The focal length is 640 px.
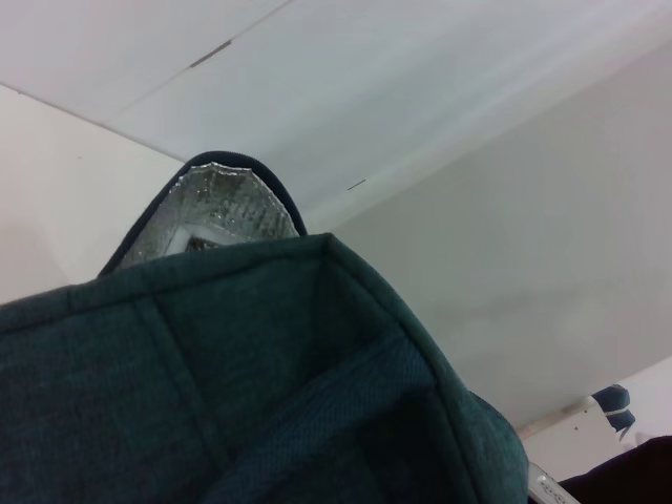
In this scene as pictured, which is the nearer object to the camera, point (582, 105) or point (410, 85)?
point (410, 85)

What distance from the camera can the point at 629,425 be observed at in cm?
145.1

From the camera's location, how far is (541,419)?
1424 mm

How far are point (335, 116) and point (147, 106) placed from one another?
30.3cm

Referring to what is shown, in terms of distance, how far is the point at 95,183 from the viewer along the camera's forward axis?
1.718 ft

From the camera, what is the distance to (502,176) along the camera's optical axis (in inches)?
54.58

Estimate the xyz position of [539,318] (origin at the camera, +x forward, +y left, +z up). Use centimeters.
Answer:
(140.0, -45.5, -13.8)

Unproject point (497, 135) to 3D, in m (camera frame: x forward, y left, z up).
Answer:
(1.369, -0.356, 0.255)

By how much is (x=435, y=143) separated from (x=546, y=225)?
14.04 inches

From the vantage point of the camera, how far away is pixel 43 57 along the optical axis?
456 mm

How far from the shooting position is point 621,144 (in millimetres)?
1345

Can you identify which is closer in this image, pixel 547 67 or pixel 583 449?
pixel 547 67

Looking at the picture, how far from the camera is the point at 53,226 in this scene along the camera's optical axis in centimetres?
43.4

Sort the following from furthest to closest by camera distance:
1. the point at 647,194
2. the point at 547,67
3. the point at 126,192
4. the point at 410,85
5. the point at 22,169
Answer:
the point at 647,194 > the point at 547,67 > the point at 410,85 > the point at 126,192 > the point at 22,169

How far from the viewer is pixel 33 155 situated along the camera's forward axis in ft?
1.498

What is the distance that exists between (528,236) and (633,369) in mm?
359

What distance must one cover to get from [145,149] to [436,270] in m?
0.883

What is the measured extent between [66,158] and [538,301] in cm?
112.5

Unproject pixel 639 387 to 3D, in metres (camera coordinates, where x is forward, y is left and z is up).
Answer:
(1.440, -0.691, -0.296)

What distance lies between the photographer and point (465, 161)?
139.7 centimetres

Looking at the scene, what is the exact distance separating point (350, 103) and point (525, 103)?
0.551 meters

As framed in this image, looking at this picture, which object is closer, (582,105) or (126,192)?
(126,192)

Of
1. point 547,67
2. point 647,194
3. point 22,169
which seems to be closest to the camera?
point 22,169
